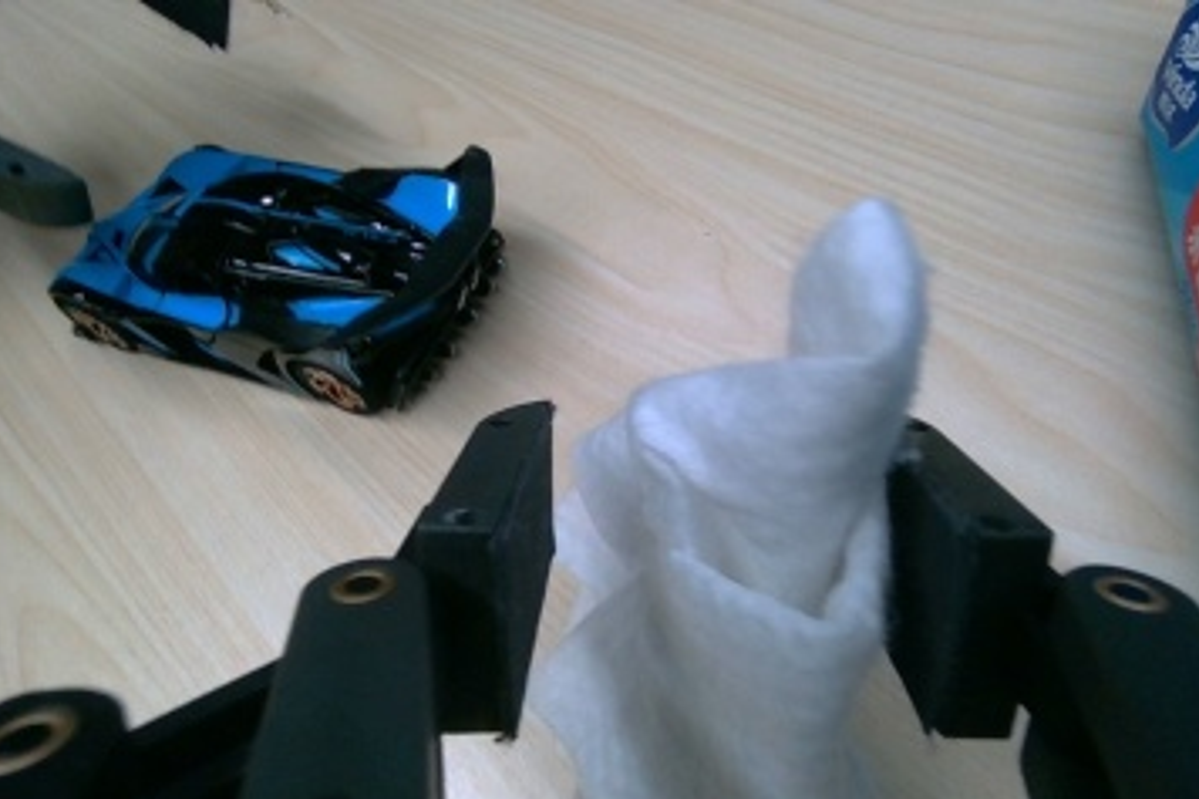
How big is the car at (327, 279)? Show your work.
Physical size ≈ 12.6 cm
Opposite edges: (55, 279), (496, 279)
Size in pixels = 496 - 55 = 441 px
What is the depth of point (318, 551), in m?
0.169
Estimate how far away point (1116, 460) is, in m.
0.145
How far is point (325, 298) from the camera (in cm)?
17.9
